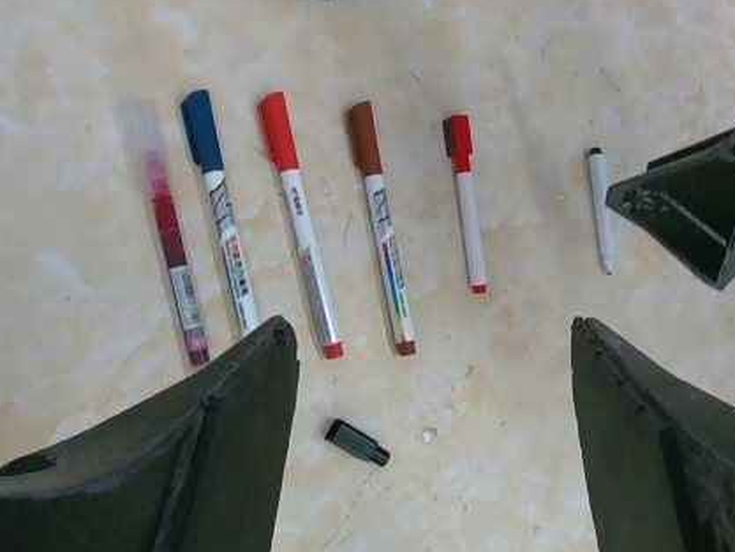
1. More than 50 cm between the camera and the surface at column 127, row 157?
no
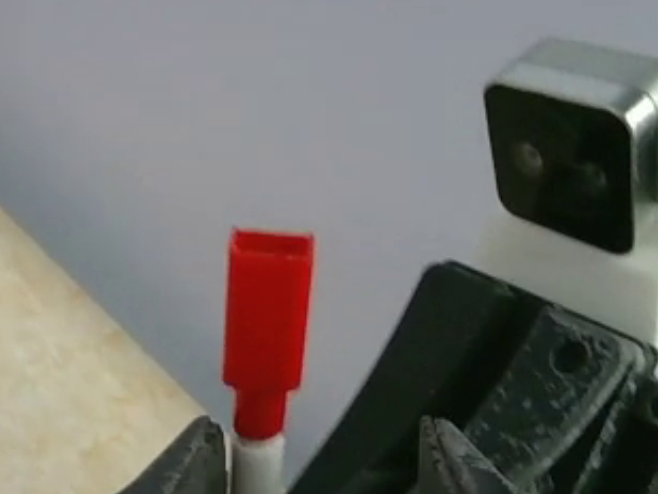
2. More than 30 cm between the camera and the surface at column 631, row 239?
no
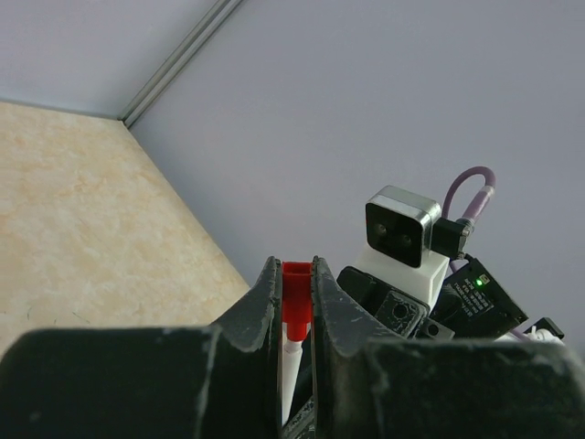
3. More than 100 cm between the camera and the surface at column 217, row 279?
no
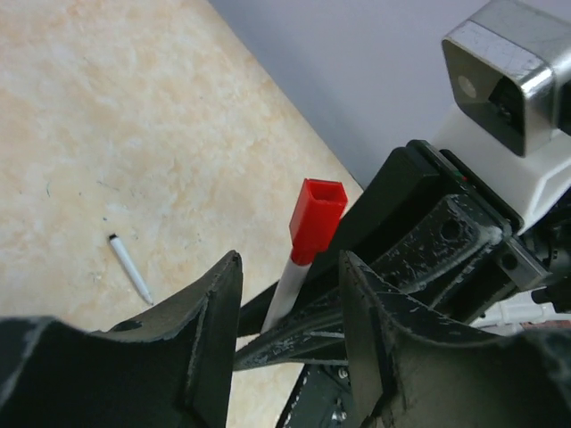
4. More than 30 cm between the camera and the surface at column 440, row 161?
no
